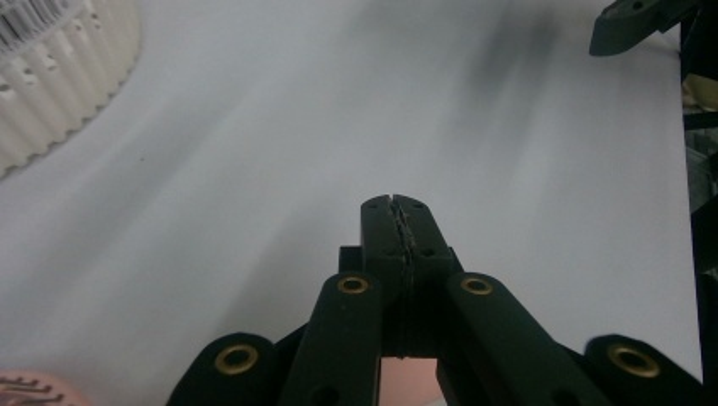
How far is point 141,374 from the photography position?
0.122 meters

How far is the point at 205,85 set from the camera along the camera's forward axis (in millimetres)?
183

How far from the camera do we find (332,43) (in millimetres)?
214

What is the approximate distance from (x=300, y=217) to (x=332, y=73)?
0.089 m

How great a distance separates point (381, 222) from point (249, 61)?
0.146 metres

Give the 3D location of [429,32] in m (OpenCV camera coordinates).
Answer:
(0.045, -0.109, 0.235)

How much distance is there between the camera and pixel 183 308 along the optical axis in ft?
0.440

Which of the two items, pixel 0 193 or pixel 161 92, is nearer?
pixel 0 193

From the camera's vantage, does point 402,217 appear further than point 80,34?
No

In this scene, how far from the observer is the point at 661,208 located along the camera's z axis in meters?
0.204

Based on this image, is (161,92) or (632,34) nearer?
(632,34)

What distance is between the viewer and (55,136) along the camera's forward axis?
0.141m

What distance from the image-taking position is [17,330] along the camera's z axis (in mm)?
121

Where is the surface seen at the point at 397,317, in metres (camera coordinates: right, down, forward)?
(0.008, 0.025, 0.080)

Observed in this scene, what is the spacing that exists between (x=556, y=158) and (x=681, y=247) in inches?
3.11

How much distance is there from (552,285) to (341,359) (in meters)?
0.149

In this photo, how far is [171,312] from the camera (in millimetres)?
133

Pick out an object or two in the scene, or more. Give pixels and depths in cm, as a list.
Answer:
- brush (49, 76): 12.4 cm
